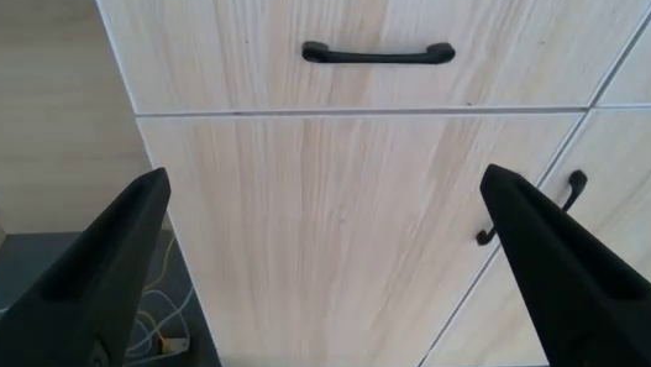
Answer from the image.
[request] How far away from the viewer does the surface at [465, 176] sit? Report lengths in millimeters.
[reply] 510 millimeters.
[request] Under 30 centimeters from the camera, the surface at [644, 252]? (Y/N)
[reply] N
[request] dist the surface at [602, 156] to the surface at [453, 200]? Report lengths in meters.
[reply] approx 0.186 meters
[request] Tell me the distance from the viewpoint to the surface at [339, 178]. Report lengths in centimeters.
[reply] That's 48.2 centimeters.
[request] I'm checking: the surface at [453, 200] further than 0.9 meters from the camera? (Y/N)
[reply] N
